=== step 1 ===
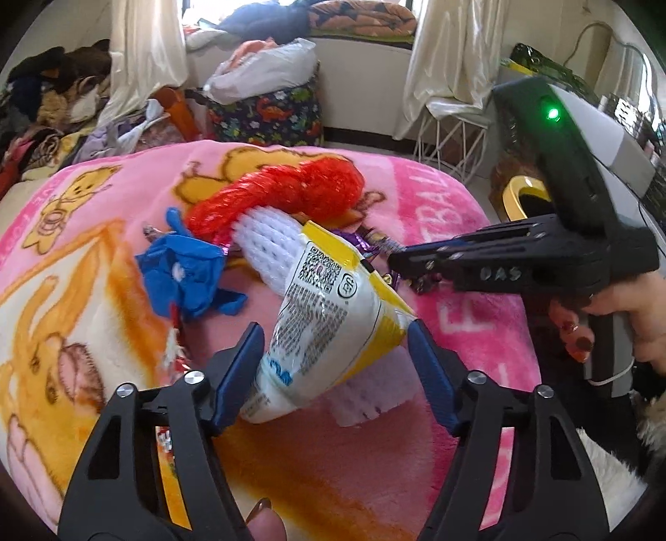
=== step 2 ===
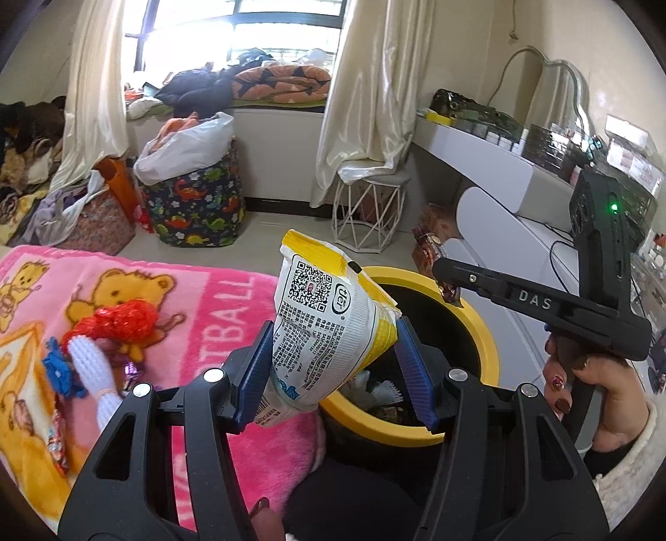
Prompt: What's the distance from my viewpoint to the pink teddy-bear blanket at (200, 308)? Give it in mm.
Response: Roughly 306 millimeters.

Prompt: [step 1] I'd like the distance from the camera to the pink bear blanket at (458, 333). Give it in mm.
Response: Roughly 159 millimeters.

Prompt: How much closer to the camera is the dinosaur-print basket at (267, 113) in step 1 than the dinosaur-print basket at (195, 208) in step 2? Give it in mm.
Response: 139 millimeters.

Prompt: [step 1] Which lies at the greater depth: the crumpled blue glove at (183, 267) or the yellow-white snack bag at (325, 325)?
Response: The crumpled blue glove.

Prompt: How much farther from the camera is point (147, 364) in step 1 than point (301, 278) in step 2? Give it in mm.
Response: 21 millimeters.

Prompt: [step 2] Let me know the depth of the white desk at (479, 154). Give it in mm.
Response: Roughly 653 millimeters.

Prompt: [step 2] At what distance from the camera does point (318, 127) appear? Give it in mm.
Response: Roughly 1224 millimeters.

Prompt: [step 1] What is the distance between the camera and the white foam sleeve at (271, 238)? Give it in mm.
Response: Roughly 148 millimeters.

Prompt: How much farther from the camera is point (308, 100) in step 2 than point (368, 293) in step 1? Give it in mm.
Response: 1038 millimeters.

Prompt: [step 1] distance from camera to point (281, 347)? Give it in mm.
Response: Roughly 97 millimeters.

